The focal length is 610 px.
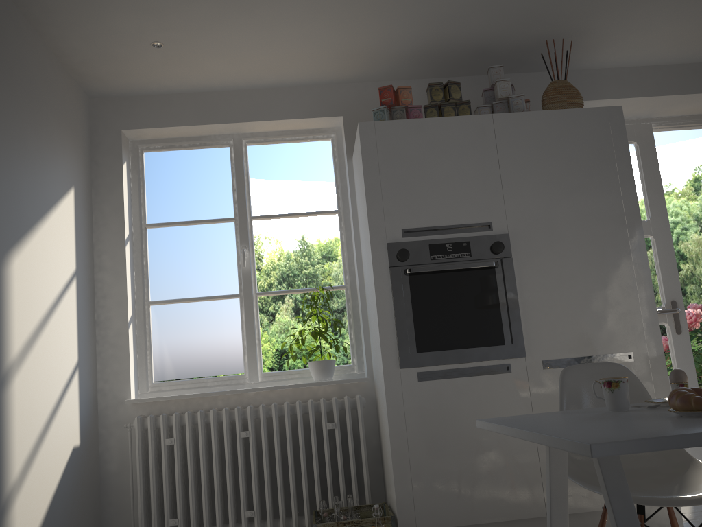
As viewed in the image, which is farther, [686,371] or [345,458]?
[686,371]

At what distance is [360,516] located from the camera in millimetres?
3061

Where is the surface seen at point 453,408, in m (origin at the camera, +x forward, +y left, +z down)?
(2.85, -0.48, 0.57)

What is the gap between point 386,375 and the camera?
2862 millimetres

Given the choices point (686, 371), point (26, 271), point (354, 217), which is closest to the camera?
point (26, 271)

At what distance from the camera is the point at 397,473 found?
2794 millimetres

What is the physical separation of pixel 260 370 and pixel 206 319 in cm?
44

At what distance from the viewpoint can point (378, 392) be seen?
3.14 metres

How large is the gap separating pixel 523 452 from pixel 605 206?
129 centimetres

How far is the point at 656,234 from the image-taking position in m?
3.92

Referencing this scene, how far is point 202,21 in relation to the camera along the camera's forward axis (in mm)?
2901

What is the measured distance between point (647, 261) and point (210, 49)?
2.47 metres

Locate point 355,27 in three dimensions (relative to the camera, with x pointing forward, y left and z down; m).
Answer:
(3.07, -0.02, -1.31)

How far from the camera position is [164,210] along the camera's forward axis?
143 inches

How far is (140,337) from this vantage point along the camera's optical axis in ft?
11.4

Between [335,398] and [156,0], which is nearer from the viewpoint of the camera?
[156,0]

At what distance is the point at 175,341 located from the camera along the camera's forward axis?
3.52 meters

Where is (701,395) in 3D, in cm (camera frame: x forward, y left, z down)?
(147, -85, 26)

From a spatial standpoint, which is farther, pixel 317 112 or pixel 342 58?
pixel 317 112

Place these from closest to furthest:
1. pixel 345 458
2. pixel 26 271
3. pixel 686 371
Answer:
pixel 26 271 < pixel 345 458 < pixel 686 371

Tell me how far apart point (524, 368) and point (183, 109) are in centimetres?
239

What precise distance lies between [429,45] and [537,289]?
1449 mm

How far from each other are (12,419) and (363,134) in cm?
200
